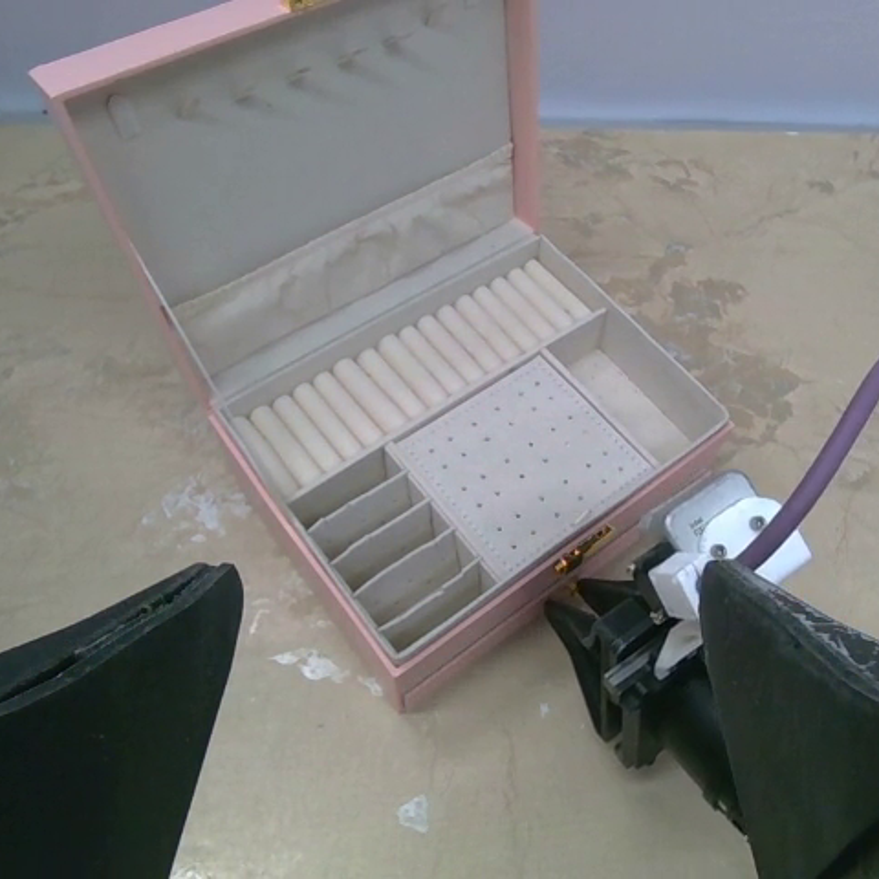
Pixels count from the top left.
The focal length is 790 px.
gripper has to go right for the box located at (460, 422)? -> no
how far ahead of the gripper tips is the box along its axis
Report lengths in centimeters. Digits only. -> 21.5
